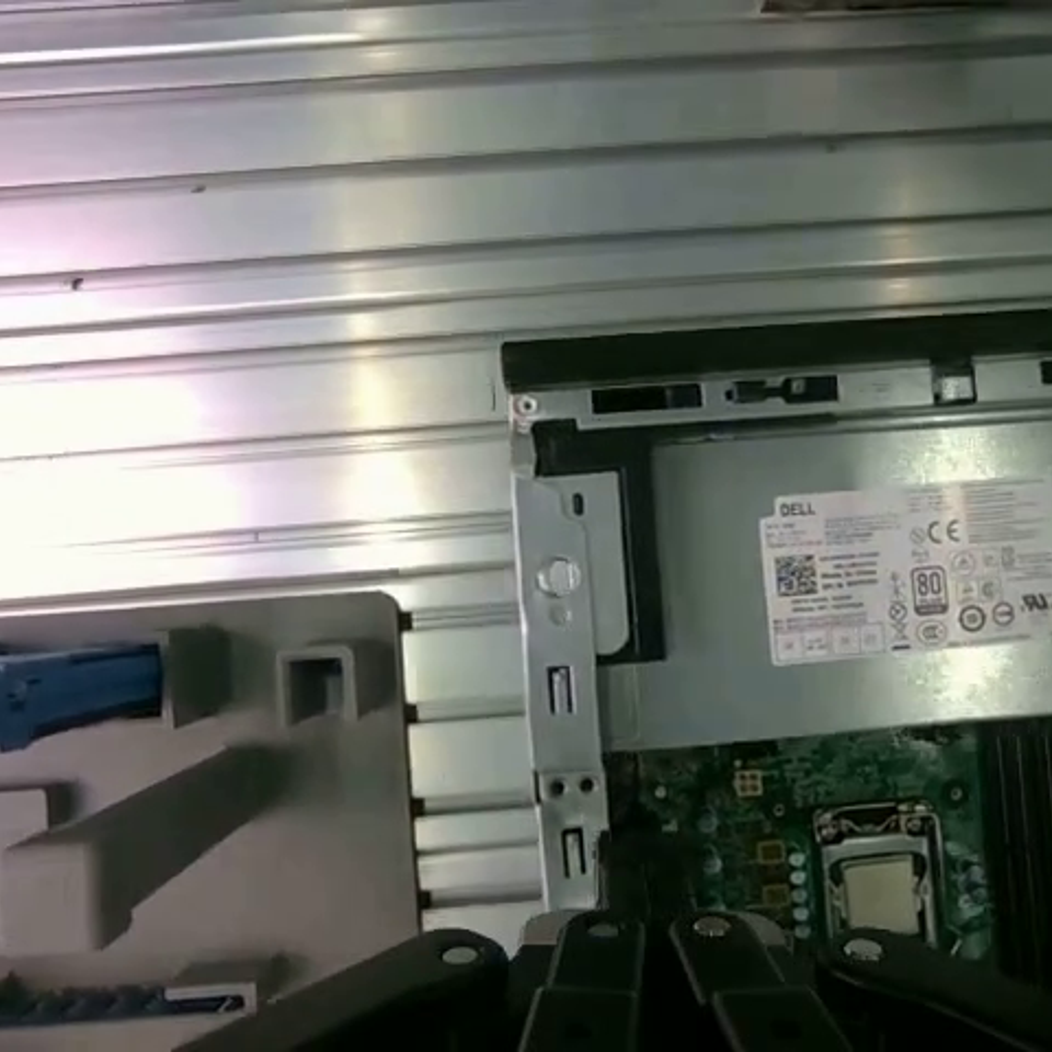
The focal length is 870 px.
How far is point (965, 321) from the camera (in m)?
0.21
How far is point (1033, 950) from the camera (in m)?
0.35
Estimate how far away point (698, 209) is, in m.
0.38
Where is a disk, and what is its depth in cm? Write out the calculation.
Position in the image: (23, 698)
Edge pixels: (24, 654), (37, 739)
Span in pixels = √((37 - 24)² + (739 - 654)²) = 86 px
Real span ≈ 2.5 cm
Distance = focal length × real span / span in pixels = 870 × 2.5 / 86 = 25.3 cm
